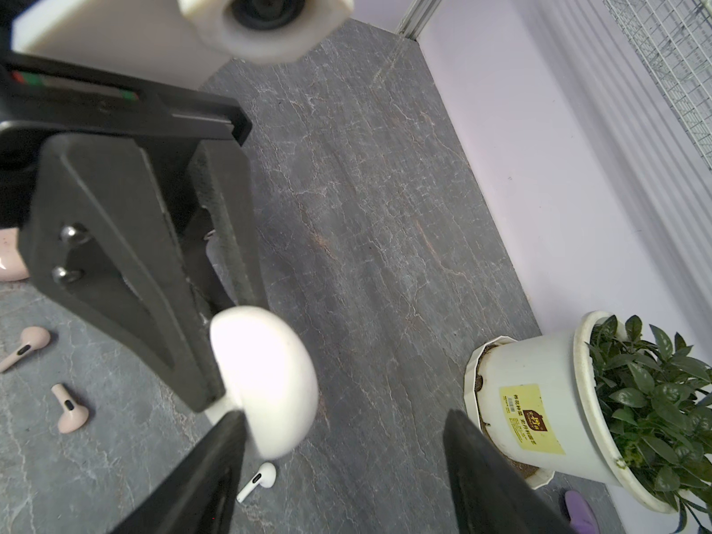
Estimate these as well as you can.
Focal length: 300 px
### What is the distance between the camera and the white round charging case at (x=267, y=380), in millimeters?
81 millimeters.

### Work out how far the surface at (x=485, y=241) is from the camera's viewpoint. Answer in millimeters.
529 millimeters.

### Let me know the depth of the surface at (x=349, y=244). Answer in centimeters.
37.7 centimeters.

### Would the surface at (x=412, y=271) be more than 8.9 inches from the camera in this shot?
Yes.

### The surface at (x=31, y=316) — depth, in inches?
8.2 inches.

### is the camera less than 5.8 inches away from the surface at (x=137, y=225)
Yes.

